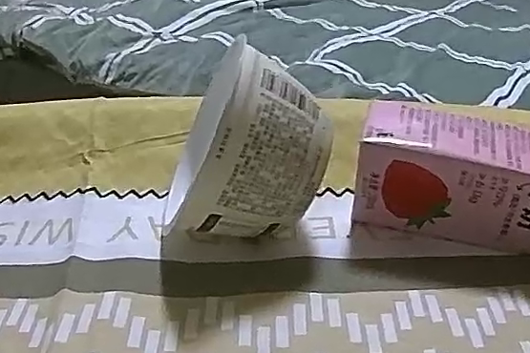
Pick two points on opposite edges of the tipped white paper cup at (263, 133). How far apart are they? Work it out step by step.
Actual span ≈ 7.7 cm
Edge pixels: (225, 238), (287, 70)
Apparent span = √((287 - 225)² + (238 - 70)²) = 179 px
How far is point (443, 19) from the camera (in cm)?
125.7
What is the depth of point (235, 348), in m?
0.216
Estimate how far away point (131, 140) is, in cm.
31.9
